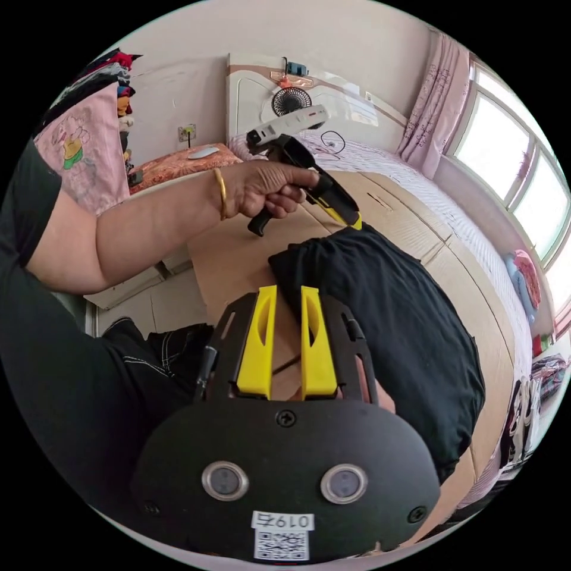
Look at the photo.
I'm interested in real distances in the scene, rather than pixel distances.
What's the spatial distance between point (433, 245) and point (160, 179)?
147 cm.
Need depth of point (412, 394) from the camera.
21 cm.
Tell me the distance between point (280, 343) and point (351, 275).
20 cm.
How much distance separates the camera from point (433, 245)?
57 cm.
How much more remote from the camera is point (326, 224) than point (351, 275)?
14 cm.
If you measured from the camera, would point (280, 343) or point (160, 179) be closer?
Point (280, 343).
